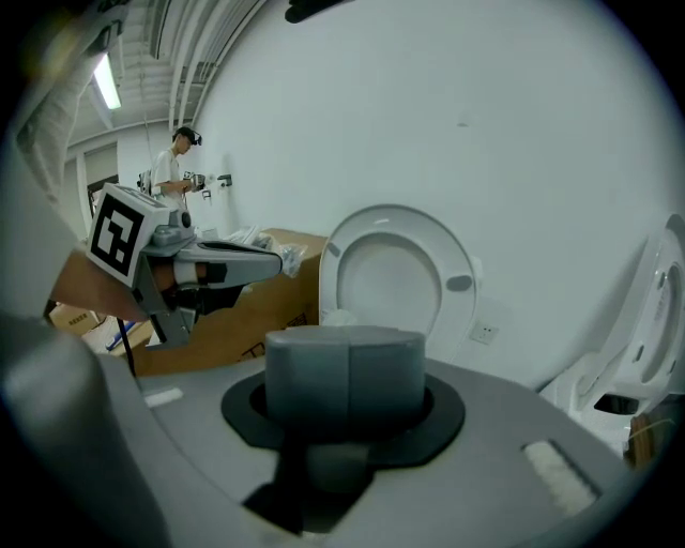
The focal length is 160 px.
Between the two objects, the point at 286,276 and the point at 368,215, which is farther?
the point at 286,276

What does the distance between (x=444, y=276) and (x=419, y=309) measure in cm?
9.0

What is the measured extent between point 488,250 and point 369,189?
405 mm

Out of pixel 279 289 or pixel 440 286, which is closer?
pixel 440 286

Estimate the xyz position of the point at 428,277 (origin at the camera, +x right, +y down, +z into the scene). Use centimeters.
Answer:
(15.1, 1.4, 27.2)

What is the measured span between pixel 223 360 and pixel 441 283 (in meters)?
0.546

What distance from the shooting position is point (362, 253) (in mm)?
346

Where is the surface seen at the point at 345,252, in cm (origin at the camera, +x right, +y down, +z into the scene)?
(0.0, -4.0, 35.6)

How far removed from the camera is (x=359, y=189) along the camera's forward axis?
1.734 ft

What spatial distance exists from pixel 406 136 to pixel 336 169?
0.904 ft

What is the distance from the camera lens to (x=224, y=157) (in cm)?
114.8

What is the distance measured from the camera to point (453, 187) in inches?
13.91

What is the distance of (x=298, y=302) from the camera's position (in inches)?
20.61

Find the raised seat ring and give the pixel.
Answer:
[393, 217]

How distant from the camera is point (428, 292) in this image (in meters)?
0.278

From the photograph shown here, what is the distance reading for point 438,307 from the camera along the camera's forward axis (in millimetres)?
266

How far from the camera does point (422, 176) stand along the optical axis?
1.281 feet

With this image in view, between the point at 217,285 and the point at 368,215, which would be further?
the point at 368,215
